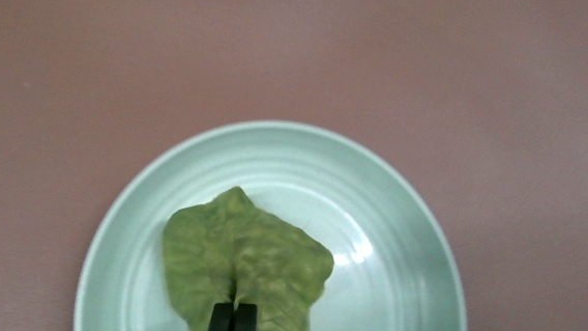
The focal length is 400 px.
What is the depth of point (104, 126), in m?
0.23
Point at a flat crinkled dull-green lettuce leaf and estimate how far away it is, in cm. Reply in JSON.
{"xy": [241, 269], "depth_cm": 18.0}
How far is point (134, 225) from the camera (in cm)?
20.7
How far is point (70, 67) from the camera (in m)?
0.24
